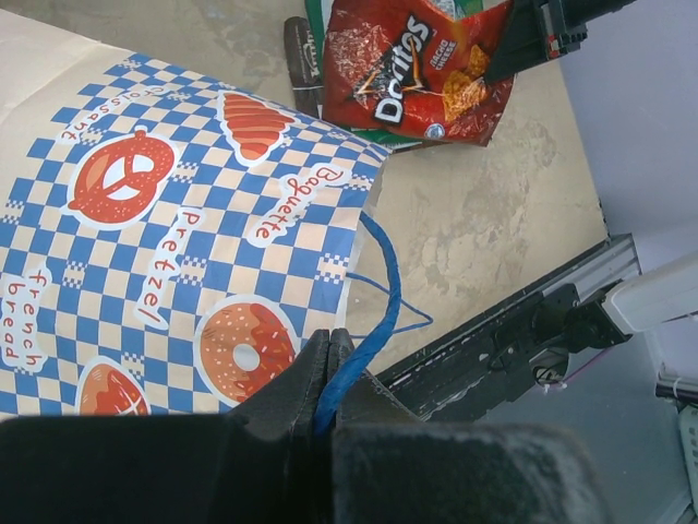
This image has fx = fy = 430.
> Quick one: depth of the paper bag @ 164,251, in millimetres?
Maybe 179 millimetres.
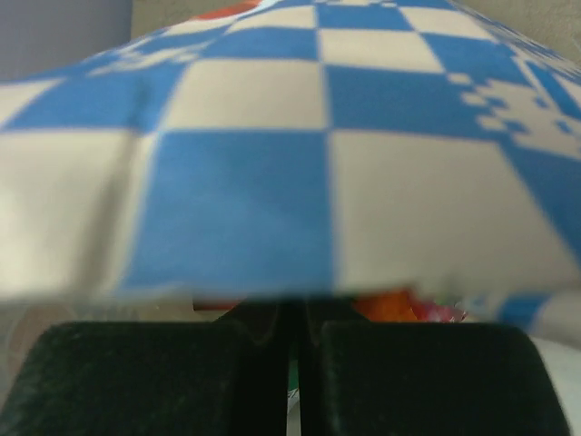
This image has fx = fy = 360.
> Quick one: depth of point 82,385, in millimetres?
Maybe 31 millimetres.
